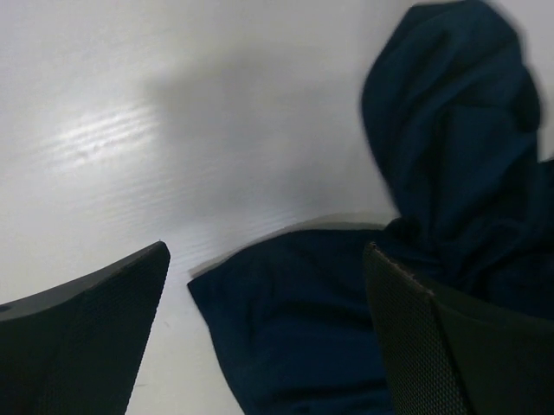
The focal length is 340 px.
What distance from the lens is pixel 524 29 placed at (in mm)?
234

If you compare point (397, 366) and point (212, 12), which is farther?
point (212, 12)

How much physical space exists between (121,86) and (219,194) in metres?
0.090

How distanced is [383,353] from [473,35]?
20.3cm

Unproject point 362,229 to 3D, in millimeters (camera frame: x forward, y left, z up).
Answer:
(267, -67, -15)

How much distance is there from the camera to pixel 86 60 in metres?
0.194

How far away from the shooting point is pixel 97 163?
0.216 meters

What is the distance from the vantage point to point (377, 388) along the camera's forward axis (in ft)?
1.114

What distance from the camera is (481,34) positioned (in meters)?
0.210

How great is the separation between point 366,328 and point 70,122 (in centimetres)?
27.1

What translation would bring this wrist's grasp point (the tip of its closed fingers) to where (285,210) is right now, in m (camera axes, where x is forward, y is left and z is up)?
(0.101, -0.012, 0.017)

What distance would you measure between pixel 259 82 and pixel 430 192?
137mm

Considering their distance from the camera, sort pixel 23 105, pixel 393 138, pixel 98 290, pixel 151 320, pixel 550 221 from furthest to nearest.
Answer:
pixel 550 221 → pixel 393 138 → pixel 23 105 → pixel 151 320 → pixel 98 290

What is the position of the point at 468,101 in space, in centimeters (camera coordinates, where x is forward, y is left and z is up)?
(21.9, -12.5, 7.1)

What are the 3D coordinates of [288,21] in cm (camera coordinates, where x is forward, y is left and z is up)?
(20.6, -0.7, 11.6)

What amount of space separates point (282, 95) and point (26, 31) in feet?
0.484

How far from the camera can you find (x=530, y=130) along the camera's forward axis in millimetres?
229

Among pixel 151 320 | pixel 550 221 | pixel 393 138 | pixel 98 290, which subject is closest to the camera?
pixel 98 290

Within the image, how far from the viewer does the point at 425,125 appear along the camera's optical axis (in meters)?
0.226

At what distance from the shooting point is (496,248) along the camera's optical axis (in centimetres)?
24.2

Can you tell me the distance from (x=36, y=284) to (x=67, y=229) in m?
0.050

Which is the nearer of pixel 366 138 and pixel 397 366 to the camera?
pixel 397 366

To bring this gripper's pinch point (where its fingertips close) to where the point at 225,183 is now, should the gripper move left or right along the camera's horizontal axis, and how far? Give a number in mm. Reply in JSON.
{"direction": "left", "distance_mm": 30}

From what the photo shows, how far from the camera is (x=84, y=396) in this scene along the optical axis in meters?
0.086

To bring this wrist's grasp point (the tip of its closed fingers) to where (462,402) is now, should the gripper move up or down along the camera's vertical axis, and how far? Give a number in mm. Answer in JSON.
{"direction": "down", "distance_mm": 24}

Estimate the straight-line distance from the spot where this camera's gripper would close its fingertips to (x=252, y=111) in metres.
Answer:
0.109

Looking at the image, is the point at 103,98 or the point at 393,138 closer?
the point at 103,98
